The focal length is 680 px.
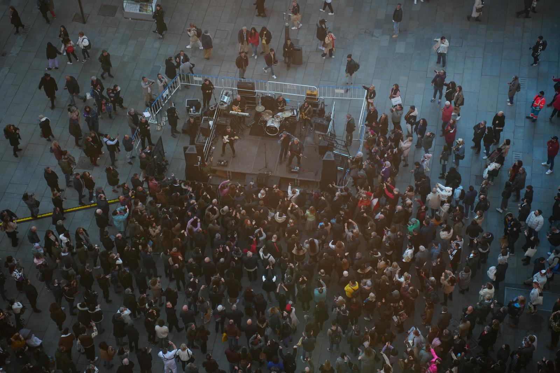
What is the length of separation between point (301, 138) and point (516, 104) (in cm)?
897

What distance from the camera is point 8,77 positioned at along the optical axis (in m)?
29.8

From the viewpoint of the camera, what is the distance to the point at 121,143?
27.5 meters

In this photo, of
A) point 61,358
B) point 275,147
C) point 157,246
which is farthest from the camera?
point 275,147

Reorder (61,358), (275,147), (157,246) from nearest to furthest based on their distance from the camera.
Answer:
1. (61,358)
2. (157,246)
3. (275,147)

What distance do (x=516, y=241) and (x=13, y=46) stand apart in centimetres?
2326

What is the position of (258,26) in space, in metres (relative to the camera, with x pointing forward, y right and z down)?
(31.52, -1.00, -7.41)

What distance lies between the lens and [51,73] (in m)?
30.0

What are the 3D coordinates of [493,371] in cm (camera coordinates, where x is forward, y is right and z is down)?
(1836, 576, 500)

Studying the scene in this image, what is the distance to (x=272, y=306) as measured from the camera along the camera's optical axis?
21.2 meters

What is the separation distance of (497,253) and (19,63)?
2178 centimetres

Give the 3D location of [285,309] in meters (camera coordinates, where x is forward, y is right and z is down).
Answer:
(20.22, 0.17, 3.66)

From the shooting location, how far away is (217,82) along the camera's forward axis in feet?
96.5

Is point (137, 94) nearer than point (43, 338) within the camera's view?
No

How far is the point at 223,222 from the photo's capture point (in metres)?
22.5

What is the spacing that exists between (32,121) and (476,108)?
18.2 meters

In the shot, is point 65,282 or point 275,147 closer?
point 65,282

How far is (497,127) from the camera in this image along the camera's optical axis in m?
25.7

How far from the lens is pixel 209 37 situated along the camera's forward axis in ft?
96.8

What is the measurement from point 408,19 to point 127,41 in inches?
512

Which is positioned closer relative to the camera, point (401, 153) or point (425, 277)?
point (425, 277)

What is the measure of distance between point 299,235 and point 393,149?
16.1 ft

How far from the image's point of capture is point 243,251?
21.6 metres
